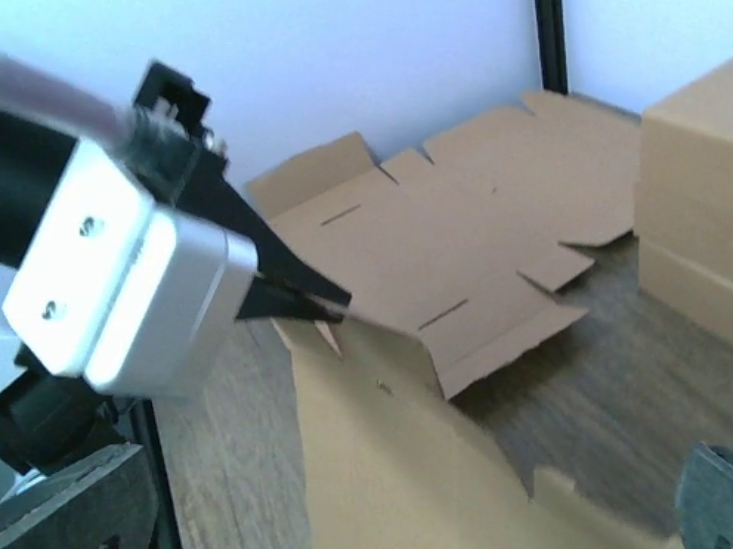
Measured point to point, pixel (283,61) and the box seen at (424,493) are 0.613m apart.
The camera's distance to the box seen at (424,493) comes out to 0.287m.
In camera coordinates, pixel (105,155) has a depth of 0.134m.
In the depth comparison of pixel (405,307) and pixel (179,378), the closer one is pixel (179,378).
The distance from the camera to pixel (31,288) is 0.139m.
